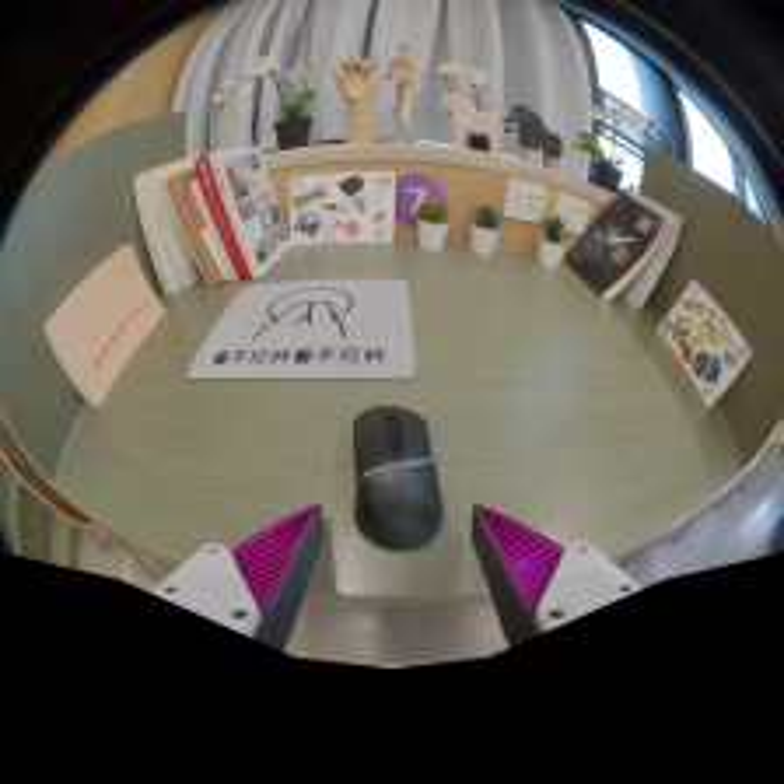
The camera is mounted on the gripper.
Q: Tell me how wide the black mouse near <397, 505> is. Round it. Write numbers in words.
A: five centimetres
Q: Could you check which is nearer to the camera, the black mouse near <397, 505> or the smaller plant near <484, 215>?
A: the black mouse
Q: How far apart are the smaller plant near <484, 215> and the black mouse near <397, 505> in real space, point to point? Round it. Write numbers in words.
A: fifty-three centimetres
